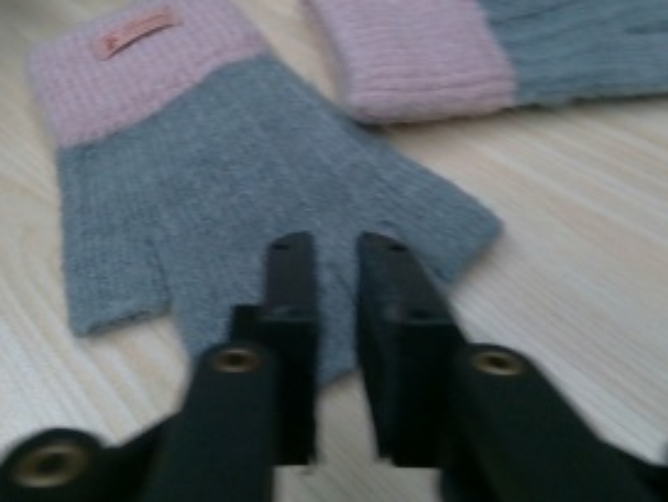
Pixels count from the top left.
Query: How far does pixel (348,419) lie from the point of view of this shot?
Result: The estimated depth of pixel (348,419) from the camera is 135 mm.
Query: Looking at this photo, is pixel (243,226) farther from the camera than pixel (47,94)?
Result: No.
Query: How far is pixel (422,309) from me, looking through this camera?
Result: Pixel (422,309) sits 77 mm from the camera.
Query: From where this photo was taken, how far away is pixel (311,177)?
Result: The z-distance from the camera to pixel (311,177) is 156 mm.
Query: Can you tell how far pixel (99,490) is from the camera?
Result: The camera sees pixel (99,490) at a depth of 51 mm.
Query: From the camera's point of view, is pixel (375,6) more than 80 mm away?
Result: Yes.
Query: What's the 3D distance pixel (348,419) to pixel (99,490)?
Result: Measured point to point, pixel (348,419) and pixel (99,490) are 90 mm apart.
